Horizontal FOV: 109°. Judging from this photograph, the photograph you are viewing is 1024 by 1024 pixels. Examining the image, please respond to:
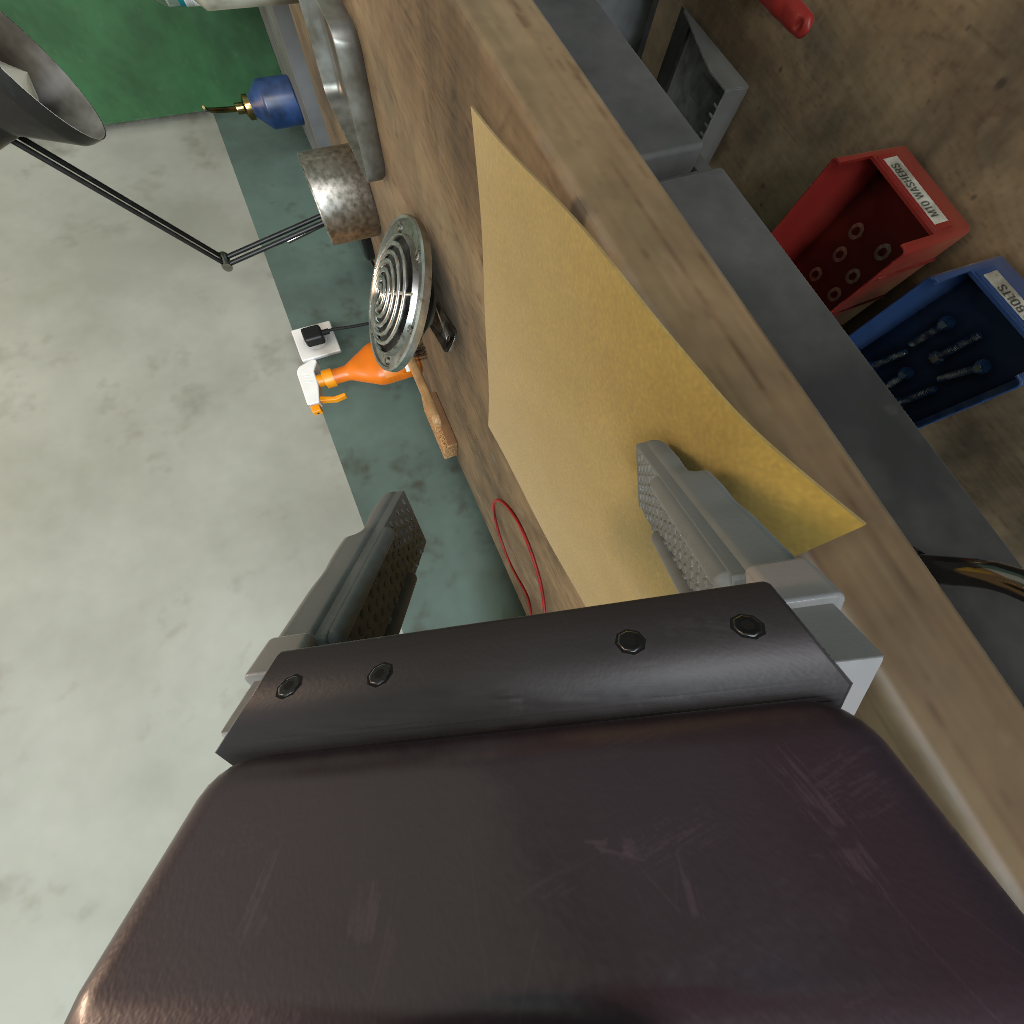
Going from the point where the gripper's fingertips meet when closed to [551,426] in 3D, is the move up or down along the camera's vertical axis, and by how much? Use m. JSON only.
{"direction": "up", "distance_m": 0.049}

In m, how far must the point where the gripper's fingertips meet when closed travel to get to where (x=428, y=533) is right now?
0.59

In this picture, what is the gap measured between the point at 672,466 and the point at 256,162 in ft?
4.51

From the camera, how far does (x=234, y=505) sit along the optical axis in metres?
0.69

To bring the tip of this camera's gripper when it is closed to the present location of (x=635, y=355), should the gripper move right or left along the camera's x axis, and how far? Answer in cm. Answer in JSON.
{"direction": "right", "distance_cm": 4.1}

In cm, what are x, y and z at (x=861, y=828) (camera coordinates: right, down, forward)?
(3.4, 3.1, 3.5)

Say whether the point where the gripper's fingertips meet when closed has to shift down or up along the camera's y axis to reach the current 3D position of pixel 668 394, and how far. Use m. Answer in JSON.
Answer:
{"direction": "up", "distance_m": 0.034}

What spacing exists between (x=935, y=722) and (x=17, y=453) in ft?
3.92

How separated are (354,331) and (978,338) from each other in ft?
3.39

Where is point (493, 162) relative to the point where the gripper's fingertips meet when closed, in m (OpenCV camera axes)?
(-0.013, -0.162, 0.022)

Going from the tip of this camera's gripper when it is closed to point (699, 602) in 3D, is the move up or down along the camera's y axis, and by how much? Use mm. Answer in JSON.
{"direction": "down", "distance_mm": 22}

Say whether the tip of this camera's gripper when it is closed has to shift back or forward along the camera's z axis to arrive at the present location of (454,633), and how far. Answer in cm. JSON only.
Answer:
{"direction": "back", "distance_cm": 8.5}

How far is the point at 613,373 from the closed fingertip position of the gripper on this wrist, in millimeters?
64

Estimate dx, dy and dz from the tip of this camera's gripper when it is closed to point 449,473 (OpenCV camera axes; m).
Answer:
(-0.134, -0.073, 0.602)

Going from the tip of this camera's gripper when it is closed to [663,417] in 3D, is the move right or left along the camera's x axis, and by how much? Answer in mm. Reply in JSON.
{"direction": "right", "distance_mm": 51}

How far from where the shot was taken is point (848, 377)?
0.647 feet

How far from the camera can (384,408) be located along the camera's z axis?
77.9 centimetres

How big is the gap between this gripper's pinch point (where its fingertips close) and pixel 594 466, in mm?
65

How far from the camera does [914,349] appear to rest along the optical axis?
1.726ft

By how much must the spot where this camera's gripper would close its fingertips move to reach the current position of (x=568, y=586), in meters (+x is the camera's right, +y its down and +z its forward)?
(0.049, 0.077, 0.190)
